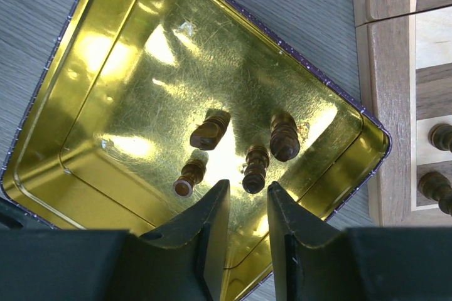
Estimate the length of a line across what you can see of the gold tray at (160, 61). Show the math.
Actual span: about 17.1 cm
Edge pixels: (46, 70), (342, 203)
Apparent span = sqrt((342 - 46)^2 + (203 - 70)^2) = 325 px
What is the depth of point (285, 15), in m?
0.17
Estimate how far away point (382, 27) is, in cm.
14.5
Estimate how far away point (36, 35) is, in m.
0.18
